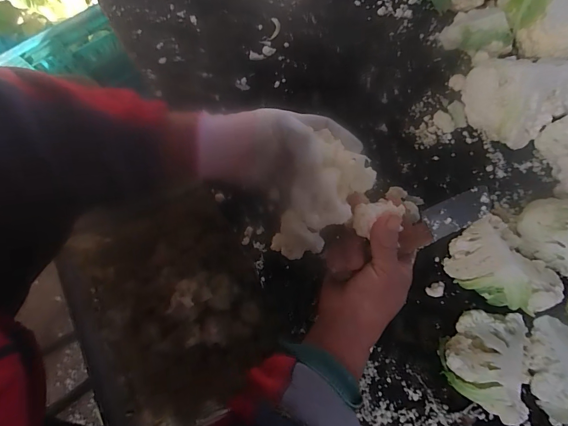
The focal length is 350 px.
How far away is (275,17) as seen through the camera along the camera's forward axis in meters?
0.47

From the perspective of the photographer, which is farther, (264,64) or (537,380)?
(264,64)

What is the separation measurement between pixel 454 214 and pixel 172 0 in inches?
18.20

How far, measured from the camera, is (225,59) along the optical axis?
46.6 centimetres

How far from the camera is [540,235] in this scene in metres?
0.38

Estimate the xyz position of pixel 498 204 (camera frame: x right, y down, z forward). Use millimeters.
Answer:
(250, -10, 419)

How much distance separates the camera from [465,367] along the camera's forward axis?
1.107 feet

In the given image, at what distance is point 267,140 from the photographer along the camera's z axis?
319 mm

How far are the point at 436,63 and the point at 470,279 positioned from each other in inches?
10.84

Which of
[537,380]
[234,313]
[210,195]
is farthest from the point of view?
[210,195]

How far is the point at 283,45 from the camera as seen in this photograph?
464mm

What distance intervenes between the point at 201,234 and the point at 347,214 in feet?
1.02

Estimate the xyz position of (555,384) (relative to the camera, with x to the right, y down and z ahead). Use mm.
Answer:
(261, 165, 351)

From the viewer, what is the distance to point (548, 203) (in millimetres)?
378

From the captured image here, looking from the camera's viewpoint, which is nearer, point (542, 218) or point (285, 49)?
point (542, 218)

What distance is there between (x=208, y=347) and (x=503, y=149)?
46.1 cm

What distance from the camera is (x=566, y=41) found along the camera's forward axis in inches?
15.51

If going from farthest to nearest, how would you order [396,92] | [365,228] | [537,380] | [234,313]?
[234,313], [396,92], [537,380], [365,228]

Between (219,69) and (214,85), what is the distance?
0.03 metres

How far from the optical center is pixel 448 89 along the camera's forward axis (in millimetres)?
445

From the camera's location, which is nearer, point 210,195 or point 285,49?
point 285,49

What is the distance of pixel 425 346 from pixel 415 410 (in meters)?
0.07

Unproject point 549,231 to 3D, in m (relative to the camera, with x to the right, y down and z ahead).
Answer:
(0.275, 0.019, 0.375)
